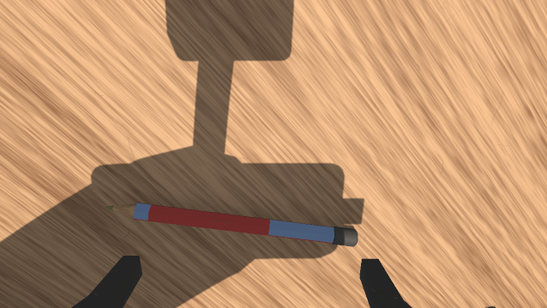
Operator: Determine whether the pencil at pixel [238, 223] is positioned at a distance of less than 0.08 m from the camera. Yes or no?
Robot: no
Operator: Determine whether point [352, 160] is positioned at a distance of less than 0.078 m from the camera. Yes or no?
Robot: no
Operator: Determine whether point [482, 63] is positioned at a distance of less than 0.07 m from the camera. Yes or no?
Robot: no
